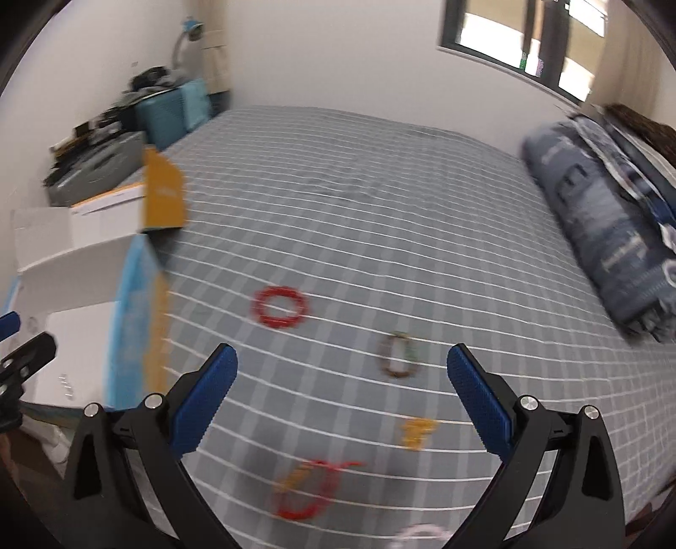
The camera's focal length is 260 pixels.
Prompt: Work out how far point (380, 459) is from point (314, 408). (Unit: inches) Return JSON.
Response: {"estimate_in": 3.7}

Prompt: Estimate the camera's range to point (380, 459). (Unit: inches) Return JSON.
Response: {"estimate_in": 8.9}

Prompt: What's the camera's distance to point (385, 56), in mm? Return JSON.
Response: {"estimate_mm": 769}

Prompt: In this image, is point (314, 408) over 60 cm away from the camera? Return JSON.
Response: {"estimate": false}

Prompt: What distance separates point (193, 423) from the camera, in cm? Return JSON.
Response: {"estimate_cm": 6.6}

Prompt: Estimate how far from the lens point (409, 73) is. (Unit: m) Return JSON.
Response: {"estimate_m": 0.800}

